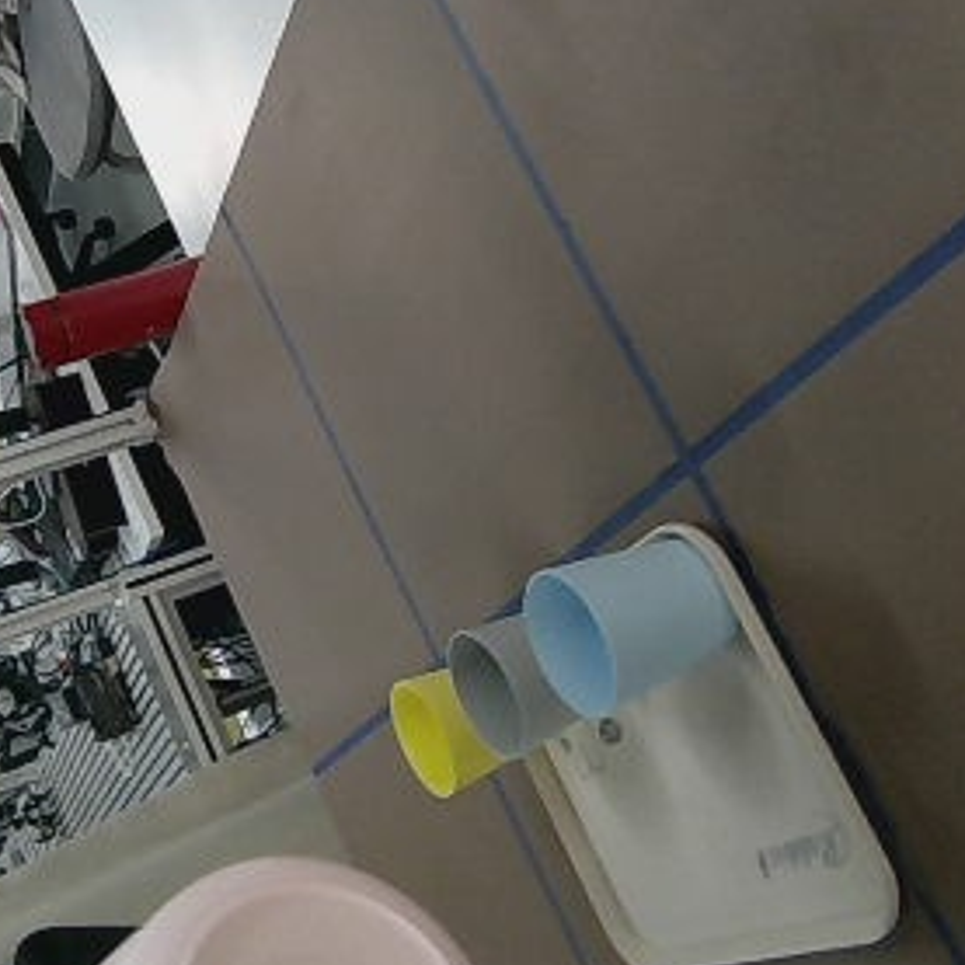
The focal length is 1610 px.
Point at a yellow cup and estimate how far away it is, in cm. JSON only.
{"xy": [447, 757], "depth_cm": 103.0}
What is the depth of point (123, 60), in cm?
168.5
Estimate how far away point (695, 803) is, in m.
0.891
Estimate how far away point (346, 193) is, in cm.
105.5
